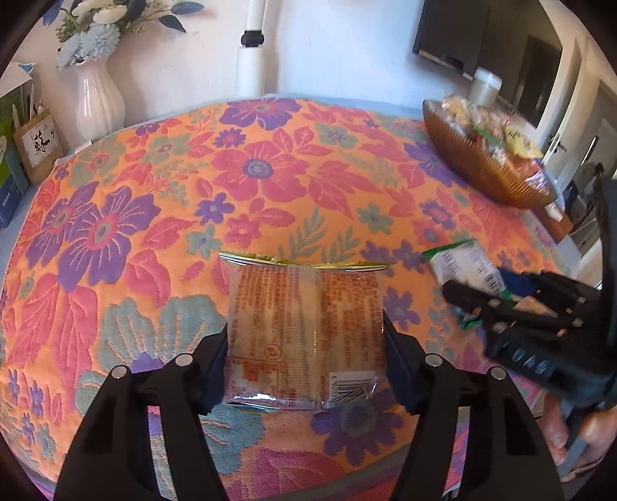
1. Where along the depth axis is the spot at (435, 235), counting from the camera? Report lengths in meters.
0.194m.
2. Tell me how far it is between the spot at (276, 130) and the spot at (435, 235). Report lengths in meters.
0.215m.
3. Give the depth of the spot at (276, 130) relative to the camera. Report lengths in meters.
0.262m.
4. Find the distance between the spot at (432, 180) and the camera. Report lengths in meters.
0.255m.
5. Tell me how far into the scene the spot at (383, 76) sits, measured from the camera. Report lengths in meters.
0.416m.
